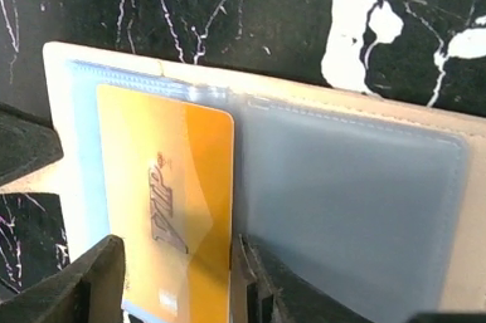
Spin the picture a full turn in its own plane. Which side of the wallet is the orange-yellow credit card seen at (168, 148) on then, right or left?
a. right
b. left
b. left
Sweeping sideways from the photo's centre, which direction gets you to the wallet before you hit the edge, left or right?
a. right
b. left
a. right
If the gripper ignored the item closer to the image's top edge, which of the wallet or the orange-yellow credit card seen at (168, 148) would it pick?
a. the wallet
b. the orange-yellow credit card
a. the wallet
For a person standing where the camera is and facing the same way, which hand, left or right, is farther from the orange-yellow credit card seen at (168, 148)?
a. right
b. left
a. right
